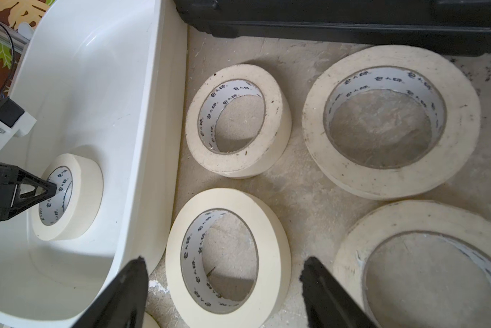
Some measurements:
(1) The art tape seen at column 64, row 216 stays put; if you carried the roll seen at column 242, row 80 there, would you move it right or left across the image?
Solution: left
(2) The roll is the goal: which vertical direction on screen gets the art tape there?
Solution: up
